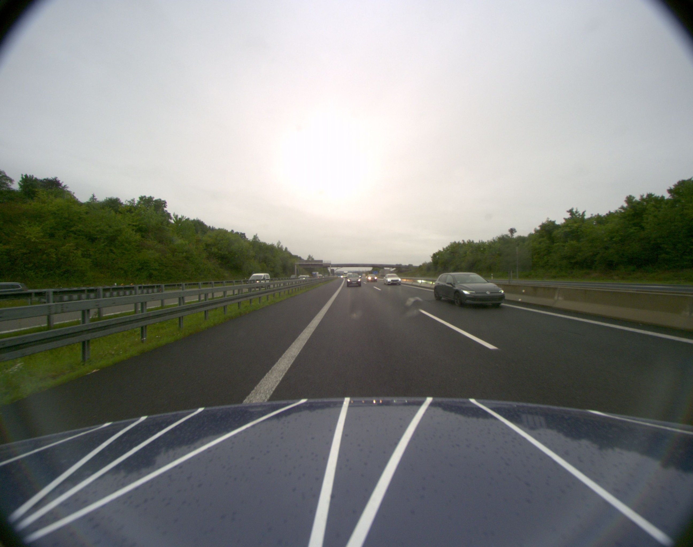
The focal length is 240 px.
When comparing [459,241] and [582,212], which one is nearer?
[582,212]

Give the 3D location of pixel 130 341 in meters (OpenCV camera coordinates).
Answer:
(-5.87, 1.76, 6.57)

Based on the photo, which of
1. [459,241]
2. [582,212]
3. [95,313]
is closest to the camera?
[95,313]

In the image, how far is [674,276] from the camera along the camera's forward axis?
24.6 meters

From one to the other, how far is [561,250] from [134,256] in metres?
63.7

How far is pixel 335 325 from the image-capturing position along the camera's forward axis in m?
7.91

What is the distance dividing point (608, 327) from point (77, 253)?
156 feet

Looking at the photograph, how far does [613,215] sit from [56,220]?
7825 centimetres

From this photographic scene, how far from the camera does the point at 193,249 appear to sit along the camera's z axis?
148ft

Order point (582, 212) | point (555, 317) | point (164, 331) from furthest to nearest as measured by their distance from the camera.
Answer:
point (582, 212)
point (164, 331)
point (555, 317)

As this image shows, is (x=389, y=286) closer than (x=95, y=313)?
No

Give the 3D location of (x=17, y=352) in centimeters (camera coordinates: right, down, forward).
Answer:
(-479, 111, 352)

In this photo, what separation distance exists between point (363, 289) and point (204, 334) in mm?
17476

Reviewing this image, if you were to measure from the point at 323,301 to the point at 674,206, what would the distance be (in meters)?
43.2

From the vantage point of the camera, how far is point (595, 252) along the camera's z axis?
32.3 m

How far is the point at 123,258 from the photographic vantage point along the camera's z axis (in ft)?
115

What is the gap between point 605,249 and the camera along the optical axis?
31555 millimetres

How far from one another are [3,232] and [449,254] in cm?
8565

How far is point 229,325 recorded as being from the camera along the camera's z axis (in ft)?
27.7

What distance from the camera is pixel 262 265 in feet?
248

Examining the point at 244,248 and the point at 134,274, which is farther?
the point at 244,248

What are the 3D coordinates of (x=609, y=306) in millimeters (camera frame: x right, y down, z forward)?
(7800, 900, 7252)

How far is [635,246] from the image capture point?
94.0 feet
